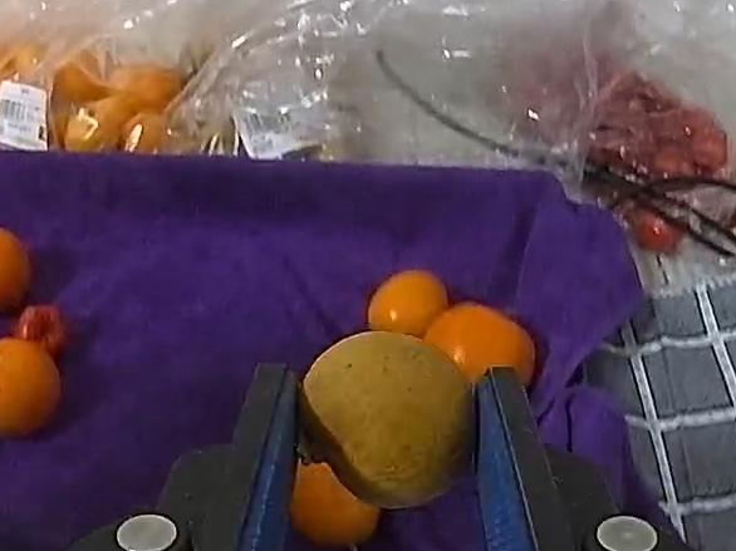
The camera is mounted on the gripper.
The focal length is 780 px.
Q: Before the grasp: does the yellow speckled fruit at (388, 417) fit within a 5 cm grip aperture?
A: Yes
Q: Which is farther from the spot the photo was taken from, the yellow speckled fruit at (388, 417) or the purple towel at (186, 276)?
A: purple towel
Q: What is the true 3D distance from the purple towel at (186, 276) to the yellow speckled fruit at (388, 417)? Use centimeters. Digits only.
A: 26.0
